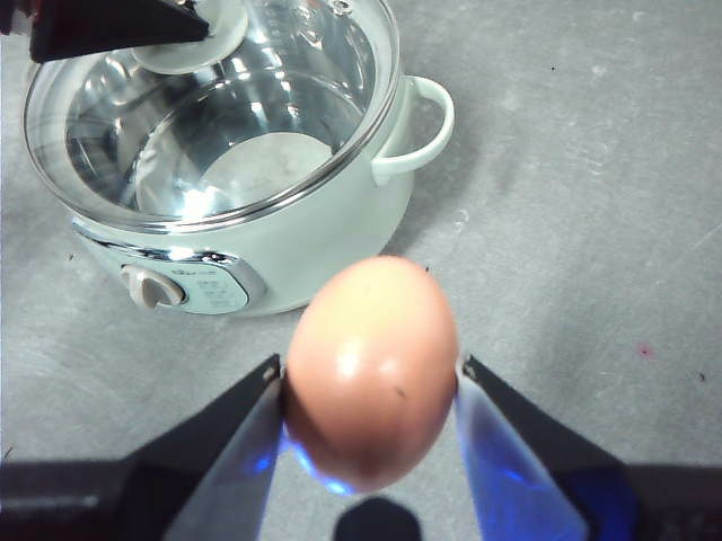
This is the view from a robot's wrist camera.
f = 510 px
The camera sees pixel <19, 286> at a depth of 43cm.
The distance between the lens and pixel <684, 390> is 33cm.
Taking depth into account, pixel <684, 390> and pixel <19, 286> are 51cm apart.
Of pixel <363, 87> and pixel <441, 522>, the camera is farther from pixel <363, 87>.
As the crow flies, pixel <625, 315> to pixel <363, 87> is 24cm.
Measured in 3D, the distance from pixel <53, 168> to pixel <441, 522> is 32cm.
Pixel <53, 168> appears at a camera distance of 31cm.
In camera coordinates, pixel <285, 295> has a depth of 34cm.
